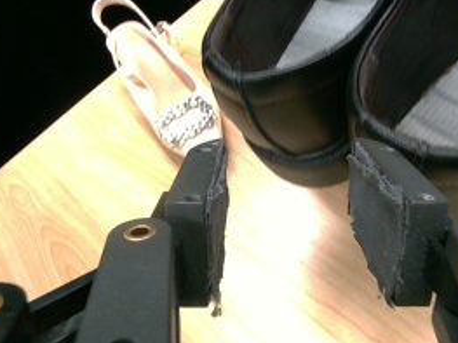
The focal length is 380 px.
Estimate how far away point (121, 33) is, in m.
0.444
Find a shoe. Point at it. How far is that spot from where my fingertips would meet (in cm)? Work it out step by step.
Where the fingertips would meet: pixel (288, 171), depth ≈ 11.2 cm
Shoe: pixel (178, 127), depth ≈ 36.8 cm
Forward = object depth - fingertip depth = 36.8 - 11.2 = 25.6 cm
Right of the fingertips ≈ -8.6 cm
Down from the fingertips ≈ -2.7 cm
Total distance = sqrt(forward^2 + right^2 + down^2) = sqrt(25.6^2 + (-8.6)^2 + (-2.7)^2) = 27.1 cm
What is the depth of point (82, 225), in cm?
38.5
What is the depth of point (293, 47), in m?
0.224
